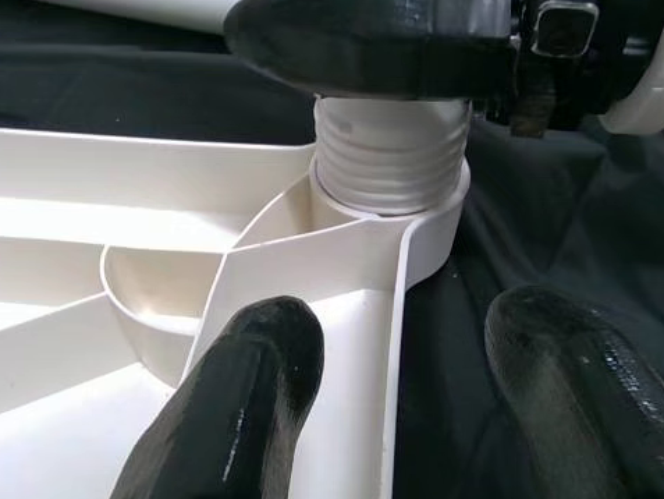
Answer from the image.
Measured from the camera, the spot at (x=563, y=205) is 25.1 cm away.
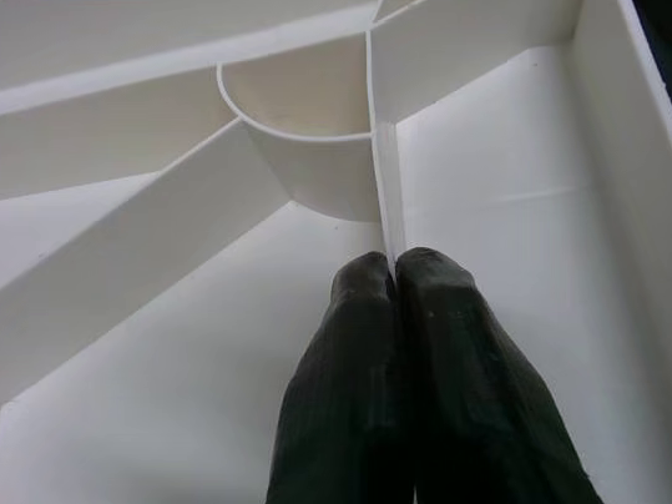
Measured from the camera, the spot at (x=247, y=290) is 14.3 cm away.
